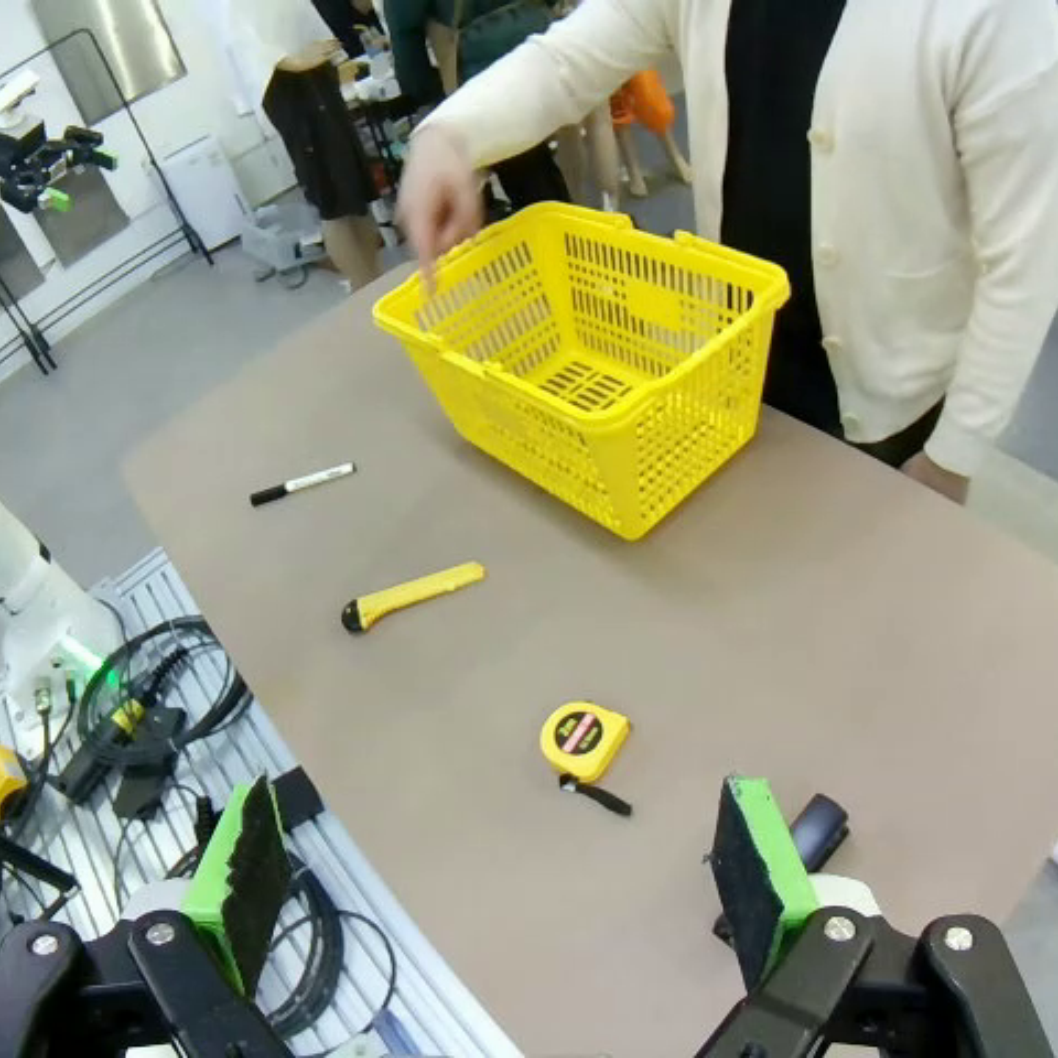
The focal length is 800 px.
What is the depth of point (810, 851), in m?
0.469
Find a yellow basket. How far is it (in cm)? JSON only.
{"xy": [589, 347], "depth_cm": 93.1}
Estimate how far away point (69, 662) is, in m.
0.976
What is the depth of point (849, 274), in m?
0.686
